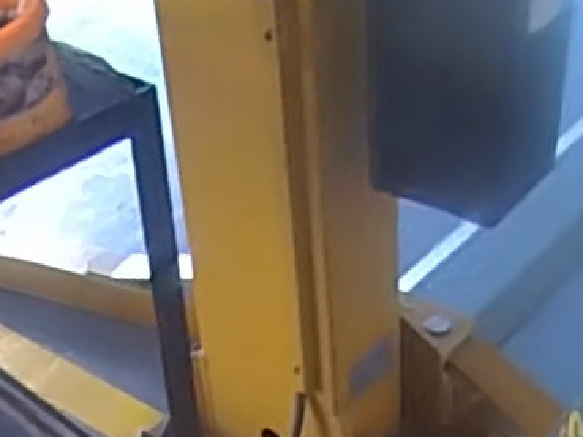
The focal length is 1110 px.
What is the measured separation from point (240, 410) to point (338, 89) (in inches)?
27.74

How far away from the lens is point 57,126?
1.305 m

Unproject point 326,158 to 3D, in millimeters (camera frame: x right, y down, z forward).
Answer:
(46, -81, 1514)

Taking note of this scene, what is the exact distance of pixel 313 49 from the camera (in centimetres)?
143.7

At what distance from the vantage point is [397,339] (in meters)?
1.856

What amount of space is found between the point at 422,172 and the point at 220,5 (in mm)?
344

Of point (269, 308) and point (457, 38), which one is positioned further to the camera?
point (269, 308)

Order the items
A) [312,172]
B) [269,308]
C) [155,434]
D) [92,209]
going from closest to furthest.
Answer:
[312,172]
[269,308]
[155,434]
[92,209]

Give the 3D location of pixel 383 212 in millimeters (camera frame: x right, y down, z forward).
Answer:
(133, -9, 1637)

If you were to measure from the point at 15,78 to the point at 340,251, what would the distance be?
1.838 feet

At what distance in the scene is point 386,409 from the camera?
1.866m

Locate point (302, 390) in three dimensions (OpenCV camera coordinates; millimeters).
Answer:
(17, 272, 1759)

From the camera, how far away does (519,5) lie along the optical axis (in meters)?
1.296

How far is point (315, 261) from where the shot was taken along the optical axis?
5.244ft

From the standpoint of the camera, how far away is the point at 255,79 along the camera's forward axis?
1.501 metres

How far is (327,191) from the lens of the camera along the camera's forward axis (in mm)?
1543

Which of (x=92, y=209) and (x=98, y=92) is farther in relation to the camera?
(x=92, y=209)

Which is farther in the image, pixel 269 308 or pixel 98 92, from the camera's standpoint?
pixel 269 308

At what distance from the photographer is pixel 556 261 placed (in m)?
2.392

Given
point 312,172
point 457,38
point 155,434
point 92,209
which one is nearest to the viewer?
point 457,38

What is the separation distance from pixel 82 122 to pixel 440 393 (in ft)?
2.820

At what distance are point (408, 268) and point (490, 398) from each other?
565 millimetres

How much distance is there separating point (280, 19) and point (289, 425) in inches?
28.25
